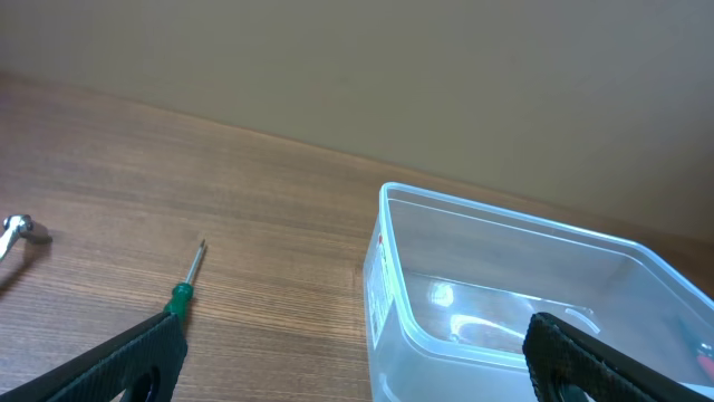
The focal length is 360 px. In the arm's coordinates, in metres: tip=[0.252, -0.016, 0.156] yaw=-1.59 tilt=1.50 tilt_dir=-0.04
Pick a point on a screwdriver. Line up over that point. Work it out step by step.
Screwdriver: at (182, 294)
Where the gripper would land: below the picture
Gap right in the picture ≈ -0.093 m
Gap up in the picture ≈ 0.136 m
Picture right, in the arm's axes = (cos(yaw), sin(yaw)) = (cos(-1.59), sin(-1.59)) = (-0.019, -1.000)
Picture up, in the arm's axes = (-sin(yaw), cos(yaw)) = (1.000, -0.019)
Move = gap right * picture right + gap up * picture up = -0.093 * (-0.019, -1.000) + 0.136 * (1.000, -0.019) = (0.138, 0.090) m
Goal = tip + move = (0.252, -0.016) + (0.138, 0.090) = (0.390, 0.074) m
Distance to move = sqrt(0.138^2 + 0.090^2) = 0.165 m
Lined up before the move (within 0.02 m)? 0.165 >= 0.02, so no
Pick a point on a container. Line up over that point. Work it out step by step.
Container: at (474, 264)
Where the gripper would land: below the picture
Gap right in the picture ≈ 0.170 m
Gap up in the picture ≈ 0.232 m
Picture right, in the arm's axes = (cos(yaw), sin(yaw)) = (cos(-1.59), sin(-1.59)) = (-0.019, -1.000)
Picture up, in the arm's axes = (-sin(yaw), cos(yaw)) = (1.000, -0.019)
Move = gap right * picture right + gap up * picture up = 0.170 * (-0.019, -1.000) + 0.232 * (1.000, -0.019) = (0.229, -0.174) m
Goal = tip + move = (0.252, -0.016) + (0.229, -0.174) = (0.481, -0.190) m
Distance to move = sqrt(0.229^2 + (-0.174)^2) = 0.288 m
Lined up before the move (within 0.02 m)? 0.288 >= 0.02, so no
